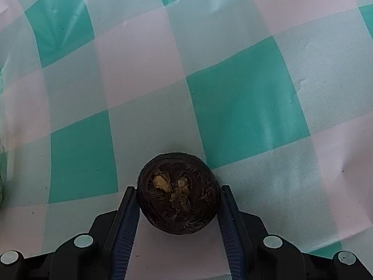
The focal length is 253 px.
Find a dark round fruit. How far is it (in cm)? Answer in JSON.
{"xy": [178, 192], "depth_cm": 10.4}
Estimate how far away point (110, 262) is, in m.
0.07
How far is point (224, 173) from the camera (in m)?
0.13
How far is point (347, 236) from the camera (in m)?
0.09
